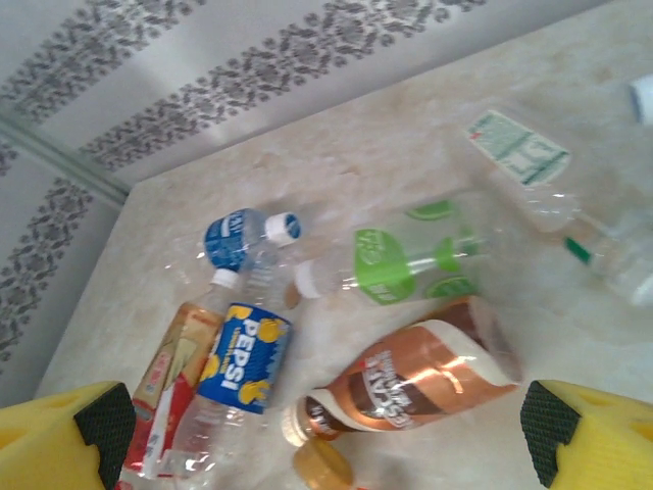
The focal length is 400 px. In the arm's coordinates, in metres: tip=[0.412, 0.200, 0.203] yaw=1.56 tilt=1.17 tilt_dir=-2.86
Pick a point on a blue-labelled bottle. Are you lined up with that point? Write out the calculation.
Blue-labelled bottle: at (240, 237)
Going straight down, the gripper lands at: (521, 477)
Error right in the image ≈ -0.185 m
Error up in the image ≈ 0.210 m
Image right, in the arm's axes = (cos(yaw), sin(yaw)) = (cos(1.56), sin(1.56)) = (0.011, 1.000)
Image up, in the arm's axes = (-sin(yaw), cos(yaw)) = (-1.000, 0.011)
Move = error right · image right + error up · image up = -0.185 · (0.011, 1.000) + 0.210 · (-1.000, 0.011) = (-0.212, -0.183) m
Target = tip + move = (0.412, 0.200) + (-0.212, -0.183) = (0.200, 0.017) m
Length of the move = √((-0.212)² + (-0.183)²) = 0.280 m
Lined up (within 0.02 m)? 0.280 ≥ 0.02, so no
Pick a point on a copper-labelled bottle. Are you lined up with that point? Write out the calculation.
Copper-labelled bottle: at (429, 373)
Going straight down, the gripper lands at: (521, 477)
Error right in the image ≈ -0.022 m
Error up in the image ≈ 0.047 m
Image right, in the arm's axes = (cos(yaw), sin(yaw)) = (cos(1.56), sin(1.56)) = (0.011, 1.000)
Image up, in the arm's axes = (-sin(yaw), cos(yaw)) = (-1.000, 0.011)
Move = error right · image right + error up · image up = -0.022 · (0.011, 1.000) + 0.047 · (-1.000, 0.011) = (-0.047, -0.021) m
Target = tip + move = (0.412, 0.200) + (-0.047, -0.021) = (0.365, 0.179) m
Length of the move = √((-0.047)² + (-0.021)²) = 0.051 m
Lined up (within 0.02 m)? 0.051 ≥ 0.02, so no
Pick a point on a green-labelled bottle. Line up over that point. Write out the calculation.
Green-labelled bottle: at (393, 263)
Going straight down, the gripper lands at: (521, 477)
Error right in the image ≈ -0.034 m
Error up in the image ≈ 0.123 m
Image right, in the arm's axes = (cos(yaw), sin(yaw)) = (cos(1.56), sin(1.56)) = (0.011, 1.000)
Image up, in the arm's axes = (-sin(yaw), cos(yaw)) = (-1.000, 0.011)
Move = error right · image right + error up · image up = -0.034 · (0.011, 1.000) + 0.123 · (-1.000, 0.011) = (-0.123, -0.033) m
Target = tip + move = (0.412, 0.200) + (-0.123, -0.033) = (0.289, 0.167) m
Length of the move = √((-0.123)² + (-0.033)²) = 0.127 m
Lined up before moving (within 0.02 m)? 0.127 ≥ 0.02, so no
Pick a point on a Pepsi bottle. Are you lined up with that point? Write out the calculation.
Pepsi bottle: at (240, 357)
Going straight down, the gripper lands at: (521, 477)
Error right in the image ≈ -0.170 m
Error up in the image ≈ 0.089 m
Image right, in the arm's axes = (cos(yaw), sin(yaw)) = (cos(1.56), sin(1.56)) = (0.011, 1.000)
Image up, in the arm's axes = (-sin(yaw), cos(yaw)) = (-1.000, 0.011)
Move = error right · image right + error up · image up = -0.170 · (0.011, 1.000) + 0.089 · (-1.000, 0.011) = (-0.091, -0.169) m
Target = tip + move = (0.412, 0.200) + (-0.091, -0.169) = (0.321, 0.031) m
Length of the move = √((-0.091)² + (-0.169)²) = 0.192 m
Lined up (within 0.02 m)? 0.192 ≥ 0.02, so no
